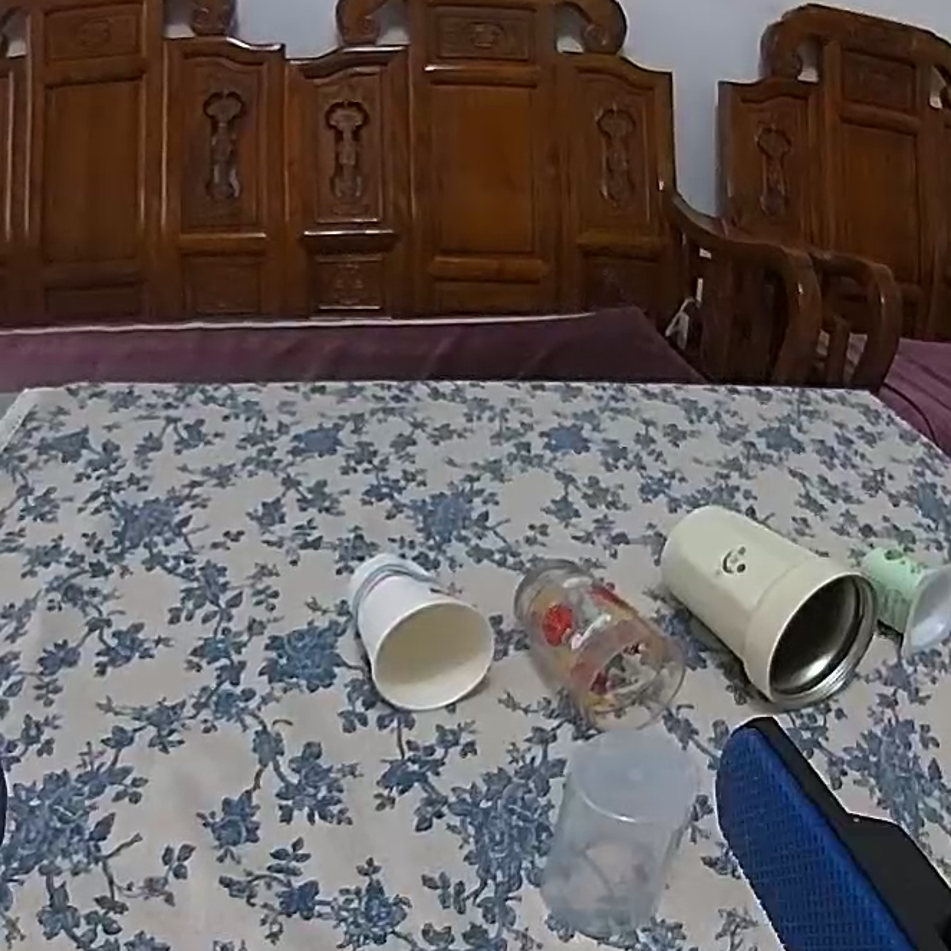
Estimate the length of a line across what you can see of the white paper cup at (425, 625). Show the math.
Physical size ≈ 6.7 cm
Opposite edges: (361, 648), (475, 608)
Size in pixels = √((475 - 361)² + (648 - 608)²) = 121 px
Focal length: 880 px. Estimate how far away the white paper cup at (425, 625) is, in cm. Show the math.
Depth = focal length · physical size / size in pixels = 880 · 6.7 / 121 = 48.7 cm
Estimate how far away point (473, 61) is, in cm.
145.0
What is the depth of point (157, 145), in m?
1.489
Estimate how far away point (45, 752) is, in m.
0.455
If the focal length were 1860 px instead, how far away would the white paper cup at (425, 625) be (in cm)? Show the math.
Depth = focal length · physical size / size in pixels = 1860 · 6.7 / 121 = 103.0 cm
